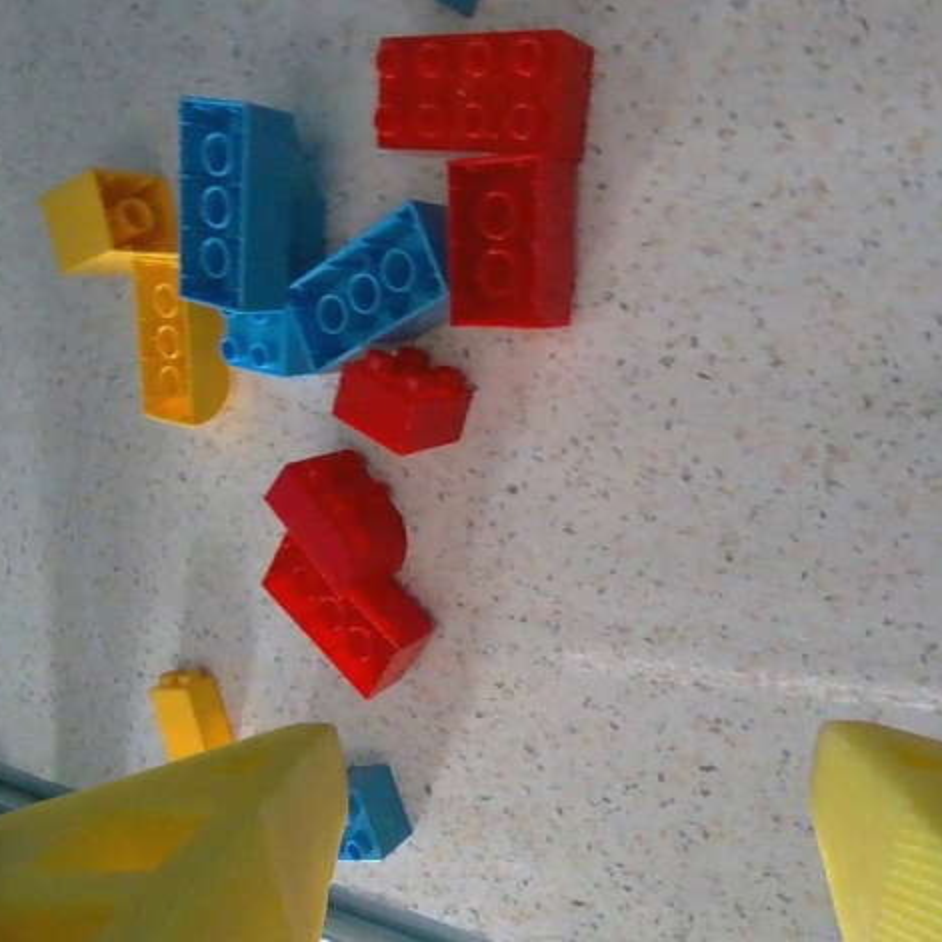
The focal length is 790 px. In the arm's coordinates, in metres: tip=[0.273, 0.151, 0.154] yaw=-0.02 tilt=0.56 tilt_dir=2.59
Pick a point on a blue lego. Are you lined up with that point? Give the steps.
Blue lego: at (377, 827)
Spot straight below the gripper: (822, 507)
Offset right in the image ≈ -0.163 m
Offset up in the image ≈ -0.145 m
Image right, in the arm's axes = (cos(yaw), sin(yaw)) = (cos(-0.02), sin(-0.02)) = (1.000, -0.020)
Image up, in the arm's axes = (-sin(yaw), cos(yaw)) = (0.020, 1.000)
Move = offset right * image right + offset up * image up = -0.163 * (1.000, -0.020) + (-0.145) * (0.020, 1.000) = (-0.166, -0.142) m
Target = tip + move = (0.273, 0.151) + (-0.166, -0.142) = (0.107, 0.009) m
Distance to move = sqrt((-0.166)^2 + (-0.142)^2) = 0.218 m
Lined up (within 0.02 m)? 0.218 >= 0.02, so no
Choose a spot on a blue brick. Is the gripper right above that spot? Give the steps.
Blue brick: at (239, 147)
Spot straight below the gripper: (822, 507)
Offset right in the image ≈ -0.174 m
Offset up in the image ≈ 0.109 m
Image right, in the arm's axes = (cos(yaw), sin(yaw)) = (cos(-0.02), sin(-0.02)) = (1.000, -0.020)
Image up, in the arm's axes = (-sin(yaw), cos(yaw)) = (0.020, 1.000)
Move = offset right * image right + offset up * image up = -0.174 * (1.000, -0.020) + 0.109 * (0.020, 1.000) = (-0.172, 0.112) m
Target = tip + move = (0.273, 0.151) + (-0.172, 0.112) = (0.101, 0.263) m
Distance to move = sqrt((-0.172)^2 + 0.112^2) = 0.205 m
Lined up (within 0.02 m)? 0.205 >= 0.02, so no
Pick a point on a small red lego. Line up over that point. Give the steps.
Small red lego: at (409, 403)
Spot straight below the gripper: (822, 507)
Offset right in the image ≈ -0.118 m
Offset up in the image ≈ 0.029 m
Image right, in the arm's axes = (cos(yaw), sin(yaw)) = (cos(-0.02), sin(-0.02)) = (1.000, -0.020)
Image up, in the arm's axes = (-sin(yaw), cos(yaw)) = (0.020, 1.000)
Move = offset right * image right + offset up * image up = -0.118 * (1.000, -0.020) + 0.029 * (0.020, 1.000) = (-0.117, 0.031) m
Target = tip + move = (0.273, 0.151) + (-0.117, 0.031) = (0.156, 0.182) m
Distance to move = sqrt((-0.117)^2 + 0.031^2) = 0.121 m
Lined up before the move (within 0.02 m)? 0.121 >= 0.02, so no
